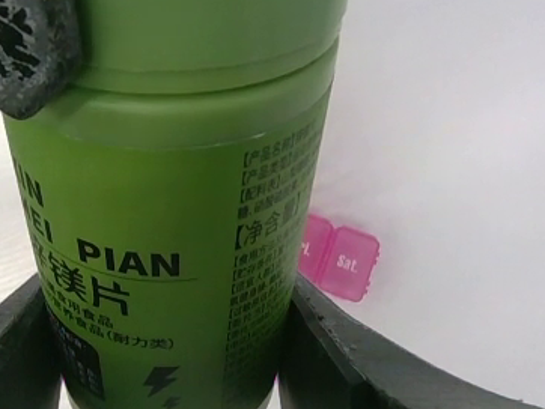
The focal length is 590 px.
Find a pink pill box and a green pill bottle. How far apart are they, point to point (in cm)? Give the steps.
Pink pill box: pixel (337, 254), depth ≈ 33.7 cm
Green pill bottle: pixel (164, 175), depth ≈ 7.3 cm
Difference across the image ≈ 9.4 cm
Depth difference = 33.7 - 7.3 = 26.4 cm
Straight-line distance = √(difference across the image² + depth difference²) = √(9.4² + 26.4²) = 28.0 cm
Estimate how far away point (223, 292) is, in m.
0.090
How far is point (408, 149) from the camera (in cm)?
36.8
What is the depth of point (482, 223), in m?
0.364
